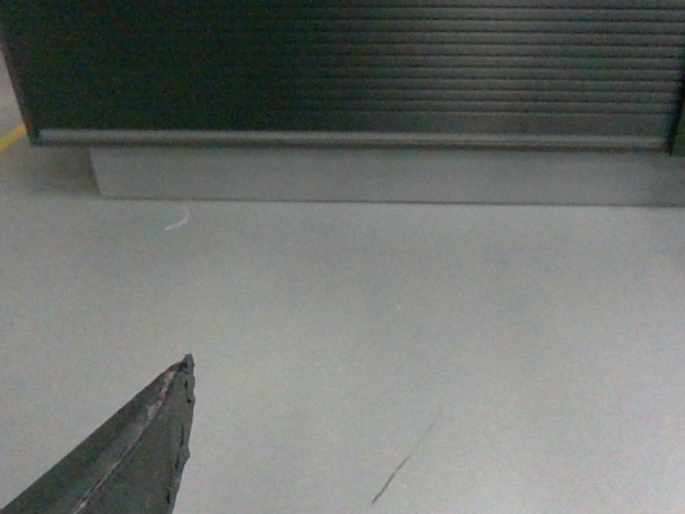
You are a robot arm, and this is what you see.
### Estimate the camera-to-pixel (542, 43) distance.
The depth of pixel (542, 43) is 1.115 m.

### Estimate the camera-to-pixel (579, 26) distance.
The depth of pixel (579, 26) is 1.089 m.

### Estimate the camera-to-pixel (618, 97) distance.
The depth of pixel (618, 97) is 1.149 m.

